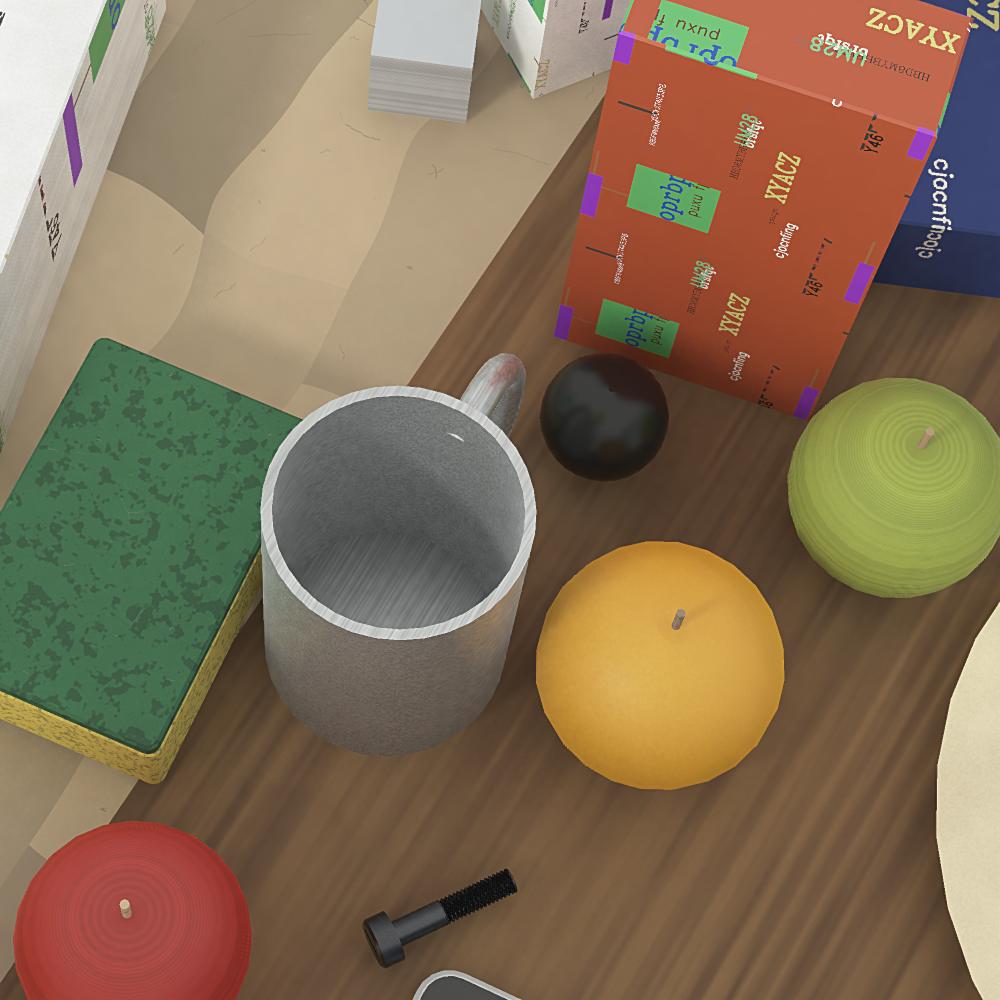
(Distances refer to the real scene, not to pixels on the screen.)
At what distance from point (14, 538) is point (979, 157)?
1.065 ft

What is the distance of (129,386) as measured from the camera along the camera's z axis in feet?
2.431

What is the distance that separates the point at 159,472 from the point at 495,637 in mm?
119

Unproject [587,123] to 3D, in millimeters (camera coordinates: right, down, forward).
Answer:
(29, -126, 832)

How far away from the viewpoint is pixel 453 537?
751 mm

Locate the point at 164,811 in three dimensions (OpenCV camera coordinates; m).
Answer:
(-0.098, 0.091, 0.728)

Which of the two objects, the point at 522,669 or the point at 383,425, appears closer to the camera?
the point at 383,425

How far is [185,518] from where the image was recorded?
28.57 inches

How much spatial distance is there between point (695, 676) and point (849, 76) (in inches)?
6.67

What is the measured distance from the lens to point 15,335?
29.44 inches

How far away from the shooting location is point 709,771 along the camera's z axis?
0.706 meters

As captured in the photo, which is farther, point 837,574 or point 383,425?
point 837,574

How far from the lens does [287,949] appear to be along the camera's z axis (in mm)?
715

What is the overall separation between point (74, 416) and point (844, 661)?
0.804ft

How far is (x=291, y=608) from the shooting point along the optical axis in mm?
661

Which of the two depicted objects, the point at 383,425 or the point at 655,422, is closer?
the point at 383,425

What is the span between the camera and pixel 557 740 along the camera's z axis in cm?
74.6

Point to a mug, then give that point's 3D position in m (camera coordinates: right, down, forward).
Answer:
[396,555], at (-0.032, 0.017, 0.761)

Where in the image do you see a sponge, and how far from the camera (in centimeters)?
(131, 556), 72.0 centimeters
